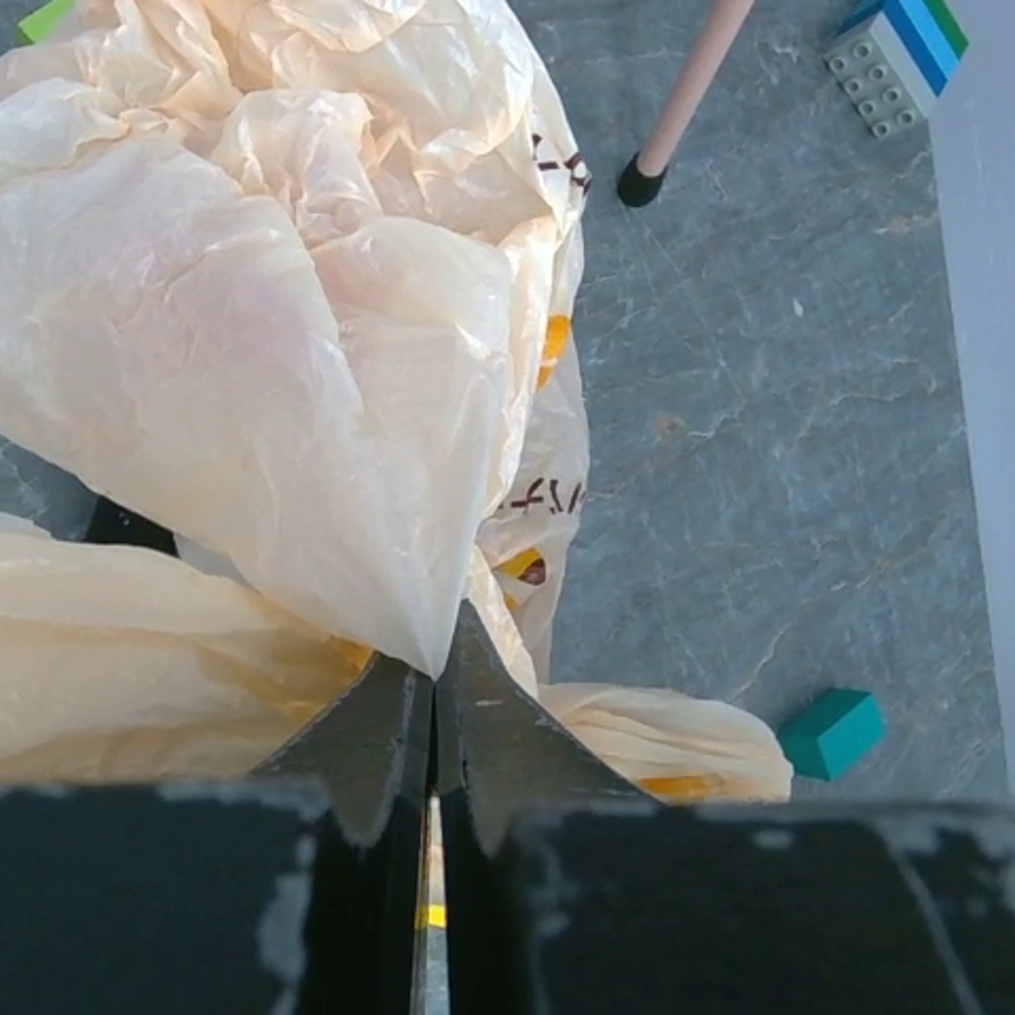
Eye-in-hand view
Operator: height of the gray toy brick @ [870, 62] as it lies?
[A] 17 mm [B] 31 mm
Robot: B
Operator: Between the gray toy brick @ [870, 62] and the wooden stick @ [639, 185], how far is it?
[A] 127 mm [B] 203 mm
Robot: B
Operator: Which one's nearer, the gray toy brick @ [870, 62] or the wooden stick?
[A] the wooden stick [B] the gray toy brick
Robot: A
